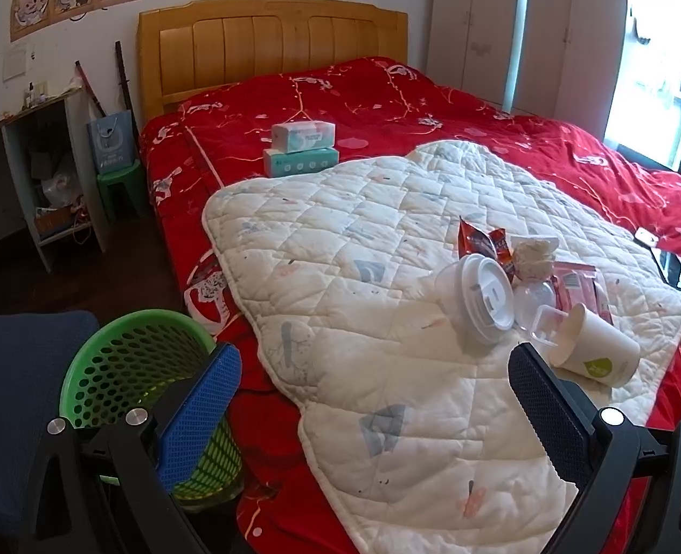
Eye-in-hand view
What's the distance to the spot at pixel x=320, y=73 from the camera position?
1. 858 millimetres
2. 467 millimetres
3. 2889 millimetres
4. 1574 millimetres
4
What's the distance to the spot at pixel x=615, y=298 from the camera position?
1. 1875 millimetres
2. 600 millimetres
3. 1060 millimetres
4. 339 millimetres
4
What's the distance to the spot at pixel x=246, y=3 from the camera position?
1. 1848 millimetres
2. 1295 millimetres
2
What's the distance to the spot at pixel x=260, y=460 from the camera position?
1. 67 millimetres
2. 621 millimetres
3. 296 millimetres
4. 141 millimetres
3
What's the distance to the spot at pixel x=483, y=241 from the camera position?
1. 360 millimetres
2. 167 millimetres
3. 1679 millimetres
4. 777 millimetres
1
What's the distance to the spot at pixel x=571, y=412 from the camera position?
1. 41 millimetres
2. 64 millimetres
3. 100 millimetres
2
